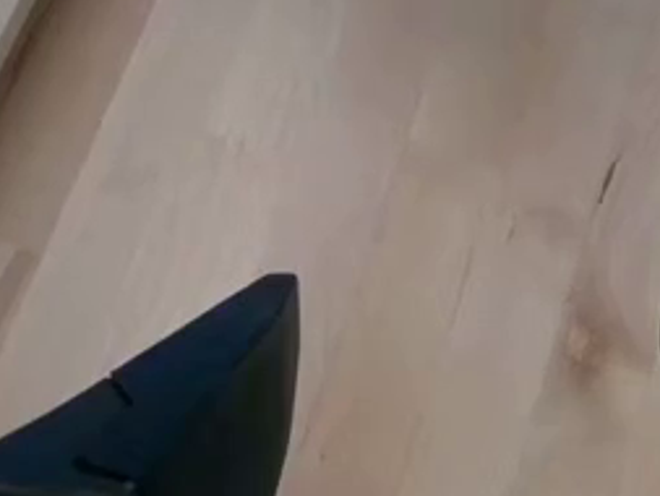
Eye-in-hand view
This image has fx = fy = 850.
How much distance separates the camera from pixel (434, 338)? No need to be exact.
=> 39 cm
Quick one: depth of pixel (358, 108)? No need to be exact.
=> 41 cm
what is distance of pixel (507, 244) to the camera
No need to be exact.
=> 40 cm
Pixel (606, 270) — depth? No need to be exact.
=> 39 cm
